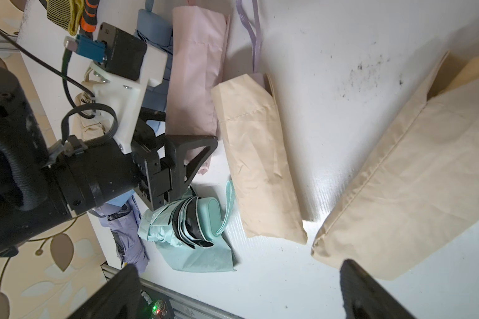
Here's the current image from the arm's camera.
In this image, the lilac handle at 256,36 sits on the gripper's right.
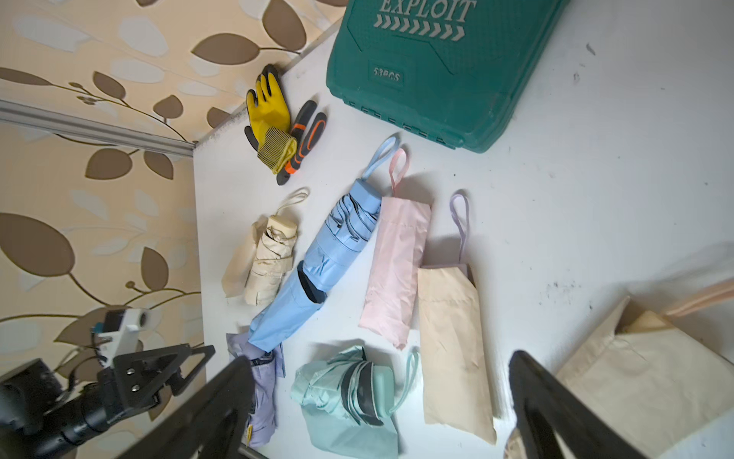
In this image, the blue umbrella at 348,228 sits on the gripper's left.
